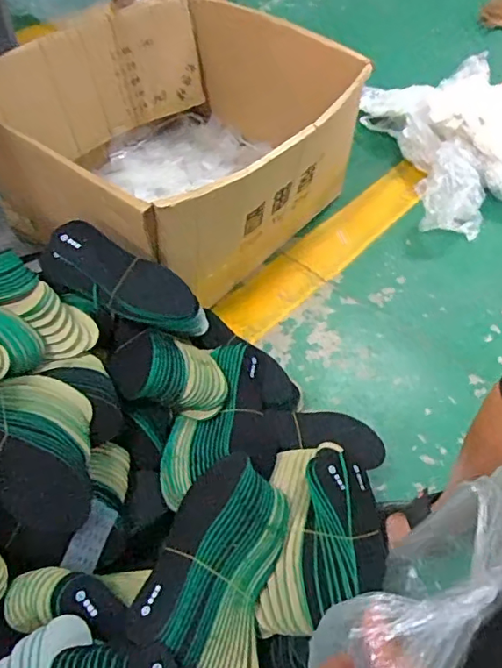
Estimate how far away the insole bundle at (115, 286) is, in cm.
90.9
